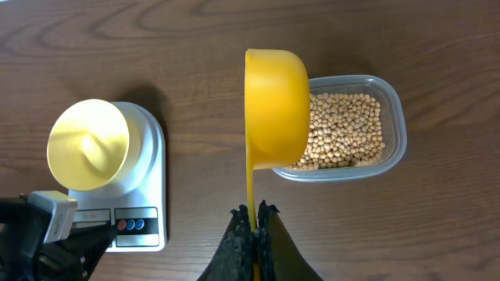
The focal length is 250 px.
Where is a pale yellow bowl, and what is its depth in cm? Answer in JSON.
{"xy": [94, 139], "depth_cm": 36.6}
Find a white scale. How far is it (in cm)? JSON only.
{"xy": [126, 204], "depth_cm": 36.2}
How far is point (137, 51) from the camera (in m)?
0.43
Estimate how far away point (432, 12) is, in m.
0.37
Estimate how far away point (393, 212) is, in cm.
32.6
